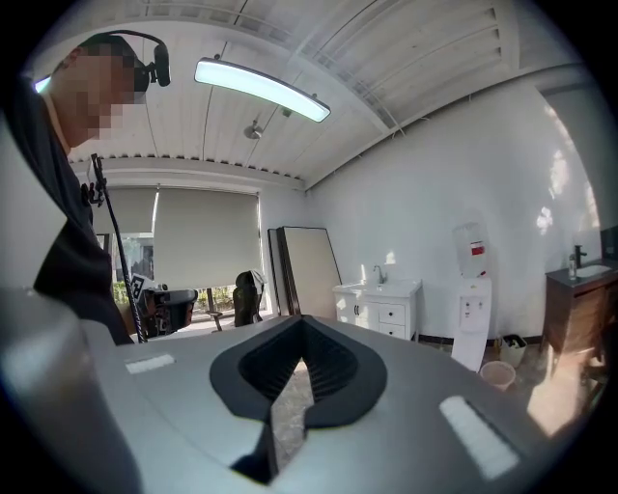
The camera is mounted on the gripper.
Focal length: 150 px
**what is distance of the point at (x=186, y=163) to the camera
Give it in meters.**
1.716 meters

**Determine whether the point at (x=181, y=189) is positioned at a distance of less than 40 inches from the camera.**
no

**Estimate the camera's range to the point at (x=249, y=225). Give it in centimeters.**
251.7 centimeters

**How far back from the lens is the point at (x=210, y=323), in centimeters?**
185.6 centimeters

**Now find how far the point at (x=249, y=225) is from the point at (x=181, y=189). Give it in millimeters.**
1353 millimeters

